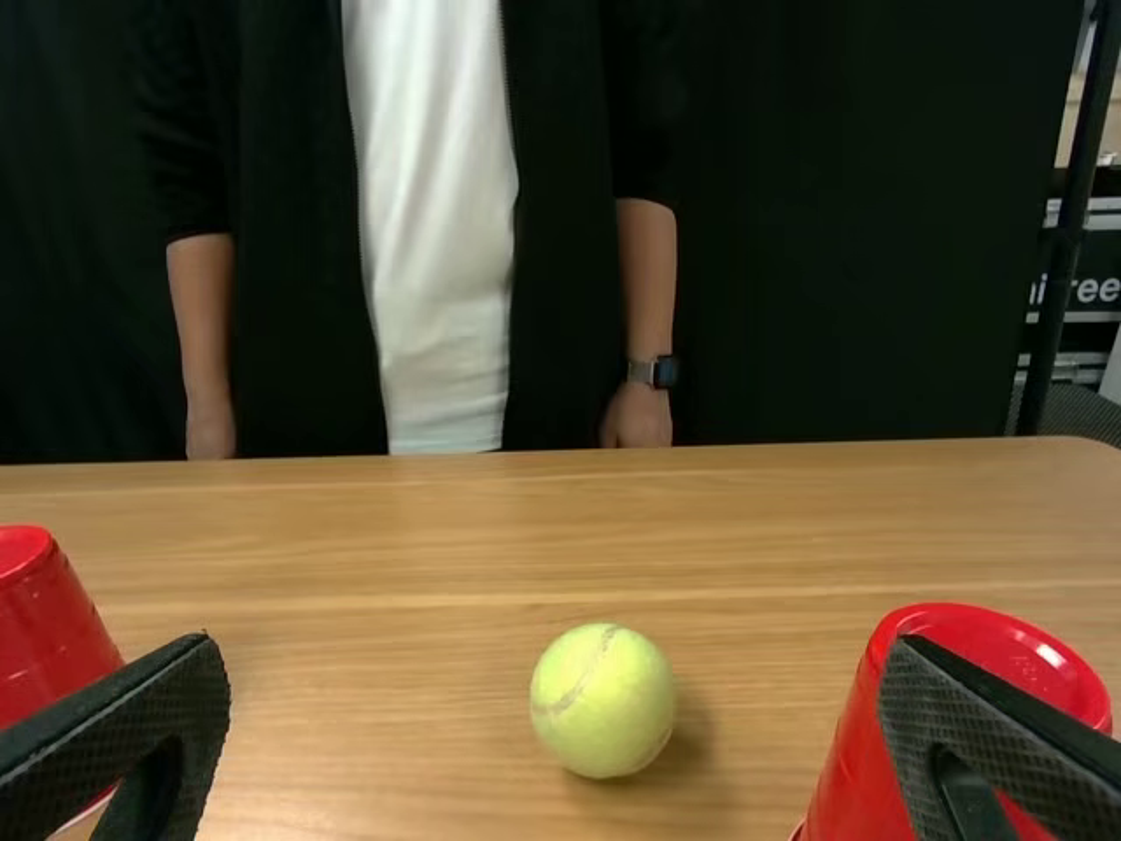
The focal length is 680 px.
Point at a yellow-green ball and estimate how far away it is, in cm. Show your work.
Position in the image: (603, 701)
Opposite edges: (603, 622), (603, 778)
Span in the image = 778 - 622 = 156 px
True span ≈ 6.3 cm
Depth = focal length * true span / span in the image = 680 * 6.3 / 156 = 27.5 cm
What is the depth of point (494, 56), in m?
0.59
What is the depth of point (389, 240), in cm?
63.2
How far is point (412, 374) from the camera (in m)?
0.68
